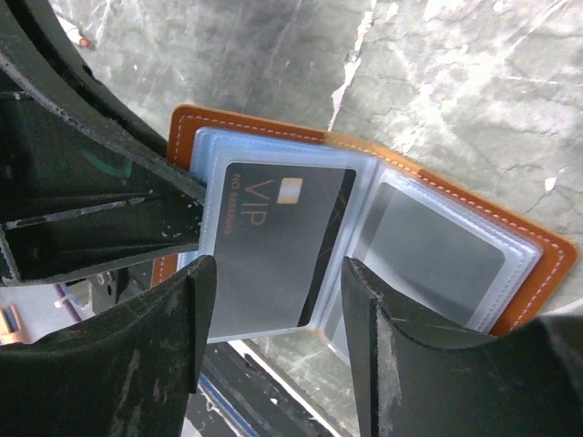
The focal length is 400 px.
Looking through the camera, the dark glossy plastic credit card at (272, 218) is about 0.154 m away.
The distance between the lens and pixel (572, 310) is 0.132 m.
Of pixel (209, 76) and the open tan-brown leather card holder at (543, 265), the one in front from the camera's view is the open tan-brown leather card holder at (543, 265).
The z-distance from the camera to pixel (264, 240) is 0.157 m.
